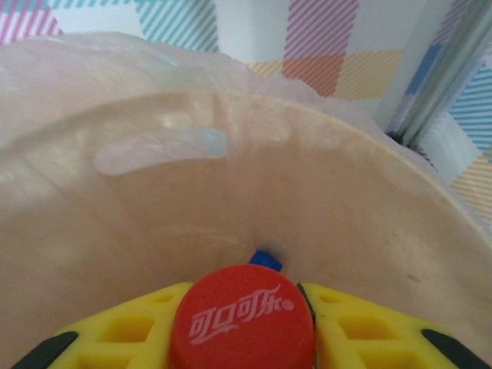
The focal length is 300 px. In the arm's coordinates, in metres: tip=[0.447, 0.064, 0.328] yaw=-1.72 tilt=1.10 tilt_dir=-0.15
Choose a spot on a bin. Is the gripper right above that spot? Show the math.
Bin: pixel (154, 214)
Going straight down, the gripper lands at: (247, 299)
Offset right in the picture ≈ -0.072 m
Offset up in the picture ≈ 0.097 m
Picture right, in the arm's axes = (cos(yaw), sin(yaw)) = (cos(-1.72), sin(-1.72)) = (-0.149, -0.989)
Picture up, in the arm's axes = (-sin(yaw), cos(yaw)) = (0.989, -0.149)
Move = offset right × picture right + offset up × picture up = -0.072 × (-0.149, -0.989) + 0.097 × (0.989, -0.149) = (0.107, 0.057) m
Goal = tip + move = (0.447, 0.064) + (0.107, 0.057) = (0.554, 0.121) m
Length of the move = √(0.107² + 0.057²) = 0.121 m
Lined up (within 0.02 m)? 0.121 ≥ 0.02, so no
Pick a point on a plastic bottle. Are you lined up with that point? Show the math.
Plastic bottle: pixel (242, 315)
Going straight down, the gripper lands at: (247, 299)
Offset right in the picture ≈ -0.001 m
Offset up in the picture ≈ -0.011 m
Picture right, in the arm's axes = (cos(yaw), sin(yaw)) = (cos(-1.72), sin(-1.72)) = (-0.149, -0.989)
Picture up, in the arm's axes = (-sin(yaw), cos(yaw)) = (0.989, -0.149)
Move = offset right × picture right + offset up × picture up = -0.001 × (-0.149, -0.989) + (-0.011) × (0.989, -0.149) = (-0.011, 0.003) m
Goal = tip + move = (0.447, 0.064) + (-0.011, 0.003) = (0.436, 0.067) m
Length of the move = √((-0.011)² + 0.003²) = 0.011 m
Lined up (within 0.02 m)? 0.011 < 0.02, so yes
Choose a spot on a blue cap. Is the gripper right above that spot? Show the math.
Blue cap: pixel (265, 258)
Going straight down, the gripper lands at: (247, 299)
Offset right in the picture ≈ 0.020 m
Offset up in the picture ≈ 0.084 m
Picture right, in the arm's axes = (cos(yaw), sin(yaw)) = (cos(-1.72), sin(-1.72)) = (-0.149, -0.989)
Picture up, in the arm's axes = (-sin(yaw), cos(yaw)) = (0.989, -0.149)
Move = offset right × picture right + offset up × picture up = 0.020 × (-0.149, -0.989) + 0.084 × (0.989, -0.149) = (0.080, -0.032) m
Goal = tip + move = (0.447, 0.064) + (0.080, -0.032) = (0.527, 0.032) m
Length of the move = √(0.080² + (-0.032)²) = 0.086 m
Lined up (within 0.02 m)? 0.086 ≥ 0.02, so no
